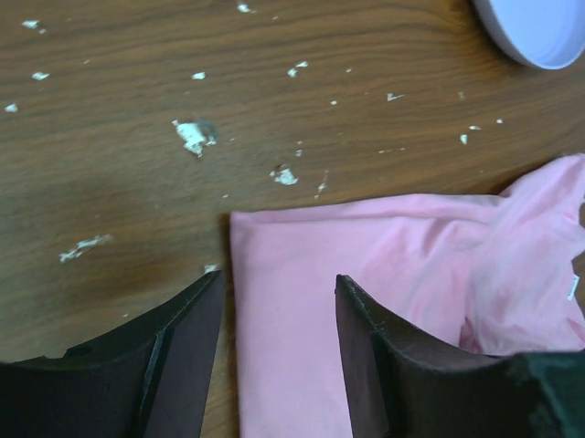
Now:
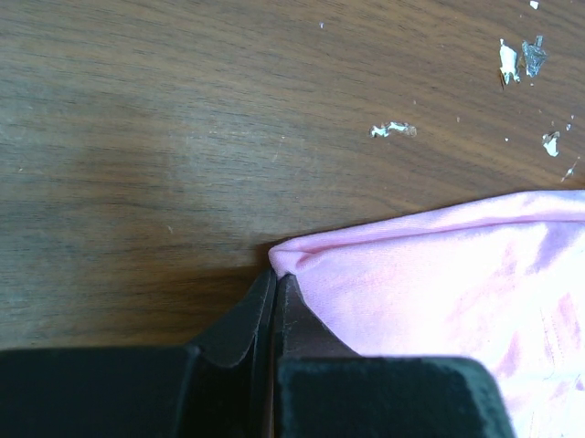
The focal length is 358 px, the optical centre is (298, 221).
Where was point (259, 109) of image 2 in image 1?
out of view
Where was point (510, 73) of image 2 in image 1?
[200, 142]
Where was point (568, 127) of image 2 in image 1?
[298, 153]
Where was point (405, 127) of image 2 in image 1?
[97, 239]
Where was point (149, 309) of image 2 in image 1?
out of view
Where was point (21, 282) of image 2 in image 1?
out of view
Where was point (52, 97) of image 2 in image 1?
out of view
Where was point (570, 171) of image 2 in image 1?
[322, 186]
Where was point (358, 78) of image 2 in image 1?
[22, 226]
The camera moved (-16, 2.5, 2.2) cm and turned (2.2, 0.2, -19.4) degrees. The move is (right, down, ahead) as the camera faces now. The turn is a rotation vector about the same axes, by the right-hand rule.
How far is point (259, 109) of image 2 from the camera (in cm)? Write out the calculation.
Same point in image 1: out of view, so can't triangulate
Estimated depth ≈ 13.8 cm
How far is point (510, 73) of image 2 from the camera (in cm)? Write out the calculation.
Same point in image 1: (200, 142)
Lens distortion: small
With the camera's turn undone = (200, 142) rotated by (-2.2, -0.2, 19.4) degrees = (229, 128)
Parallax in x = 229 - 510 = -281 px
Pixels from centre = 229 - 298 = -69 px
Depth = (focal length * move right - pixels from centre * move ahead) / parallax = (358 * (-16) - (-69) * 2.2) / (-281) = (-5728 - (-151.8)) / (-281) = -5576.2 / (-281) = 19.8 cm
